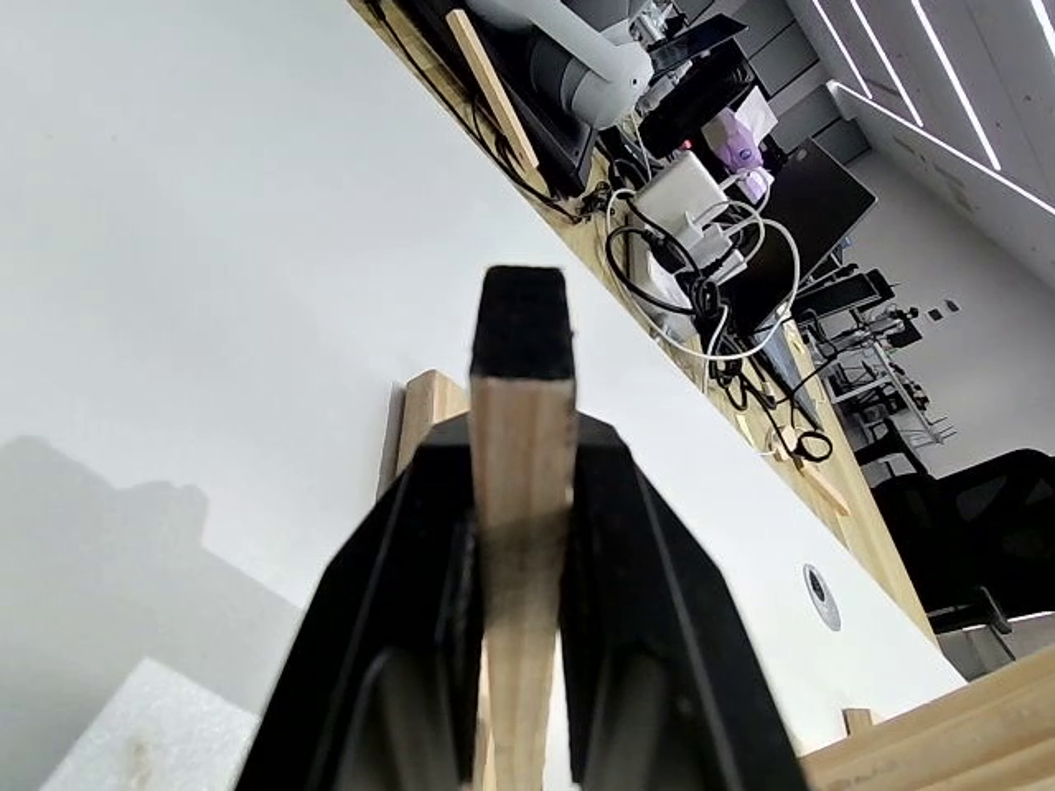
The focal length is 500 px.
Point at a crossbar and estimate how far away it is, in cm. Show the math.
Location: (525, 496)
Opposite edges: (477, 528), (567, 528)
Span in pixels = 567 − 477 = 90 px
Physical span ≈ 1.2 cm
Depth = focal length × physical span ÷ span in pixels = 500 × 1.2 ÷ 90 = 6.7 cm
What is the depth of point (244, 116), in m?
0.23
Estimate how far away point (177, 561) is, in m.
0.14
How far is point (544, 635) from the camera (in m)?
0.08
